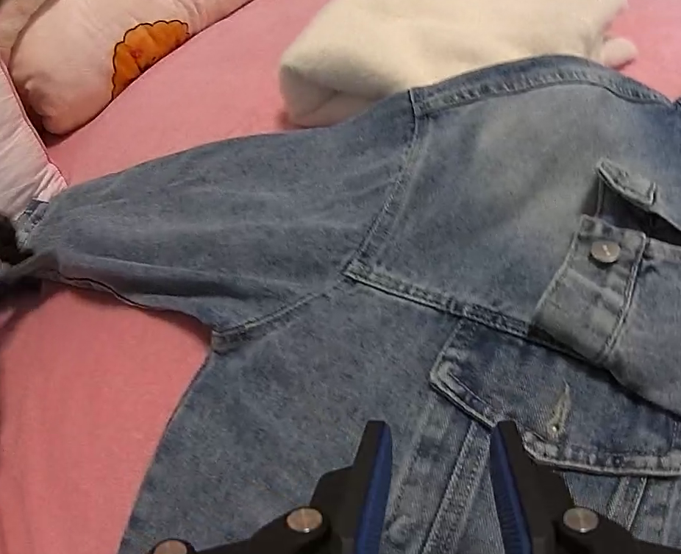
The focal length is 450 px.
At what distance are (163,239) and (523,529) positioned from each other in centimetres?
30.7

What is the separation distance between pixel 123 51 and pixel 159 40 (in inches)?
3.03

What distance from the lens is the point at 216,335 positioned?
252mm

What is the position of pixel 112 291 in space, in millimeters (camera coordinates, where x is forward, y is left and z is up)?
(310, 173, -7)

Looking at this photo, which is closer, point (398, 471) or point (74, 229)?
point (398, 471)

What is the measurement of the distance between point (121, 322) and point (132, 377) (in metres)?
0.048

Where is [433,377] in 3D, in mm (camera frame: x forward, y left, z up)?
(206, -43, -47)

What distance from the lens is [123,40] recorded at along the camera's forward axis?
1.888 feet

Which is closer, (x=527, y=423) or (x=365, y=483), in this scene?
(x=365, y=483)

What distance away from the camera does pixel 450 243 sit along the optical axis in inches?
9.84

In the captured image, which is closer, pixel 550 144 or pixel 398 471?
pixel 398 471

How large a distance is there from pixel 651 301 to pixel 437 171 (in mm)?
151

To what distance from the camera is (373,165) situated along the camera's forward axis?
0.313m

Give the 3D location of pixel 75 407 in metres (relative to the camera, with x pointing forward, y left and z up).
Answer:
(0.263, 0.187, -0.081)

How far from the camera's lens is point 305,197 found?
323mm

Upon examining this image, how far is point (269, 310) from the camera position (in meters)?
0.250

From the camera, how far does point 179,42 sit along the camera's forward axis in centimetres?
68.4

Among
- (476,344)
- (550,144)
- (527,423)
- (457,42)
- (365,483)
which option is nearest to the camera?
(365,483)

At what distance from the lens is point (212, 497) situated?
0.195m

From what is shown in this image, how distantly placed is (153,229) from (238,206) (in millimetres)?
72

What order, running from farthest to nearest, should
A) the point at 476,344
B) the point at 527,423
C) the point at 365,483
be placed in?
1. the point at 476,344
2. the point at 527,423
3. the point at 365,483

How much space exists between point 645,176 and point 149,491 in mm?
353

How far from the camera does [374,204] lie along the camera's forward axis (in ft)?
0.926
